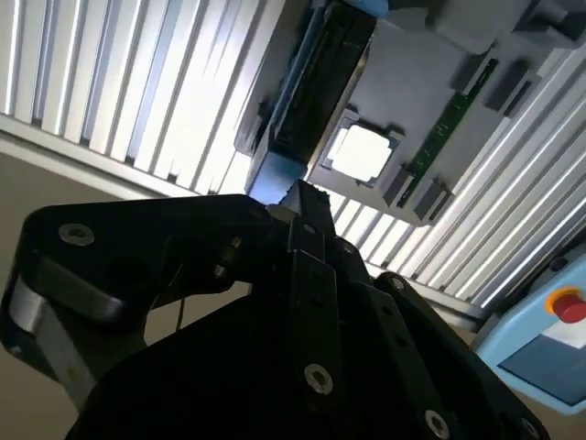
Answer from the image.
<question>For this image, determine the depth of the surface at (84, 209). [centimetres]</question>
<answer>Approximately 8.4 cm.</answer>
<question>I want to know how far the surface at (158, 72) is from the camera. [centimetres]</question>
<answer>Approximately 29.3 cm.</answer>
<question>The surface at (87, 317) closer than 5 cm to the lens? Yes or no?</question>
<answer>No.</answer>
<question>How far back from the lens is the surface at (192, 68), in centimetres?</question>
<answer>Approximately 29.1 cm.</answer>
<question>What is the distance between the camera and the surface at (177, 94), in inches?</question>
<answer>Approximately 11.9 in.</answer>
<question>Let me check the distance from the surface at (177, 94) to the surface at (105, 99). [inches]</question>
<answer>Approximately 2.4 in.</answer>
